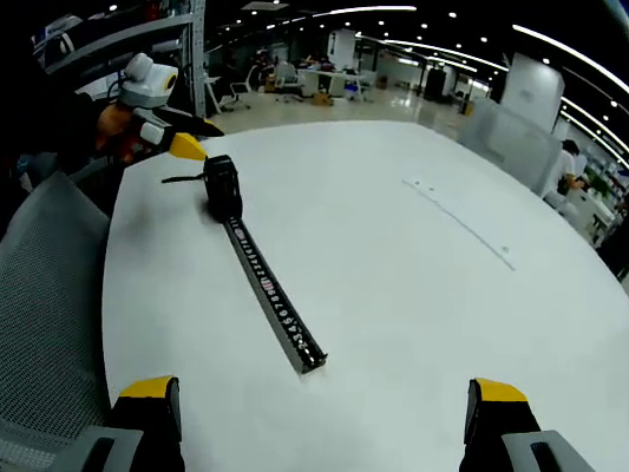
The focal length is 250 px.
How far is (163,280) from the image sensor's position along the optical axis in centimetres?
26.4

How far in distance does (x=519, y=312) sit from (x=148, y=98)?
1.960 ft

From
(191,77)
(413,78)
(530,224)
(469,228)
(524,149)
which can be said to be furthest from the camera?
(413,78)

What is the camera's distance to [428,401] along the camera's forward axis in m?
0.18

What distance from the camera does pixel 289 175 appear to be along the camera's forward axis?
47.3cm

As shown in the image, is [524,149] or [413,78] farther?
[413,78]

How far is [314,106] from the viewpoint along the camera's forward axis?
346.3cm

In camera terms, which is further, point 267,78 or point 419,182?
point 267,78

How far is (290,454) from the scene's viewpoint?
0.472ft

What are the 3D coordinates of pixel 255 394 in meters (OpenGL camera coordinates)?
(-0.054, -0.137, -0.183)

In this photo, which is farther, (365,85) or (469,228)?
(365,85)

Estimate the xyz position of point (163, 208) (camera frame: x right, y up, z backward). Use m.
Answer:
(-0.259, 0.052, -0.373)

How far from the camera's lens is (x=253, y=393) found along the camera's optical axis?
0.601 feet

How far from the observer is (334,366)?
0.690 feet

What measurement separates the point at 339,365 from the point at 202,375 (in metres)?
0.13

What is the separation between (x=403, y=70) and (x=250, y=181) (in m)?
6.06

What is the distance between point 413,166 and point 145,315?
62.6 cm

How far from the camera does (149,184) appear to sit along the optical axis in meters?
0.43

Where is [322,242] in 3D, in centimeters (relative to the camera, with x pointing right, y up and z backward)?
(1.1, -0.9, -33.8)

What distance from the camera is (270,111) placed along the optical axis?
3111 mm

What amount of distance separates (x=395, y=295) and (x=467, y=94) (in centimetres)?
602.9

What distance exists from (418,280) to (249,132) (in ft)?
1.99

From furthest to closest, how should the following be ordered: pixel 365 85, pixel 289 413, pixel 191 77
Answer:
pixel 365 85 > pixel 191 77 > pixel 289 413
